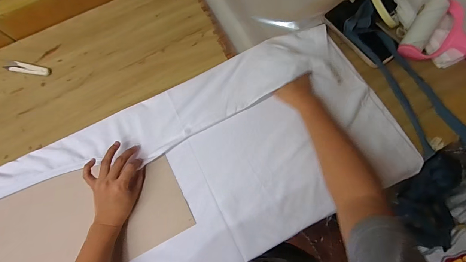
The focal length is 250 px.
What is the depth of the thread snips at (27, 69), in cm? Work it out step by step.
Opposite edges: (3, 65), (51, 73)
Actual span: about 9.9 cm
Span in pixels = sqrt((51 - 3)^2 + (73 - 65)^2) = 49 px
Distance from the camera = focal length * actual span / span in pixels = 250 * 9.9 / 49 = 50.5 cm
